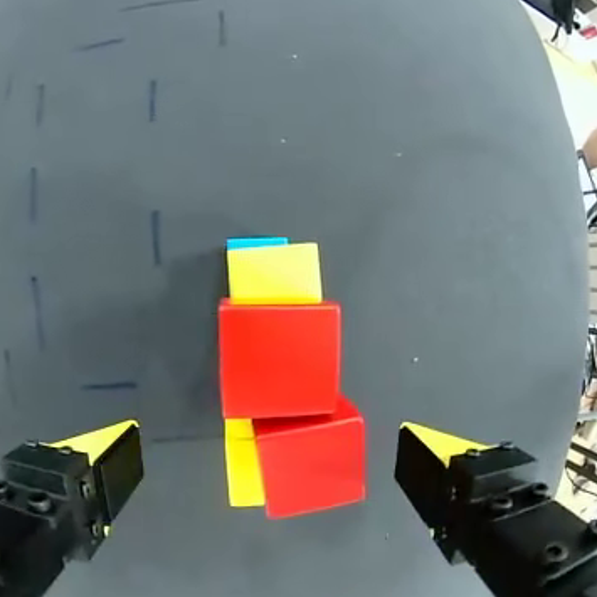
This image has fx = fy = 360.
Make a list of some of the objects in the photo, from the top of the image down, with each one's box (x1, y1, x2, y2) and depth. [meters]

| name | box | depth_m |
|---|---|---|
| yellow cube | [227, 244, 323, 304] | 0.117 |
| red cube | [219, 299, 340, 419] | 0.089 |
| red cube | [254, 397, 365, 518] | 0.091 |
| yellow cube | [225, 419, 264, 508] | 0.119 |

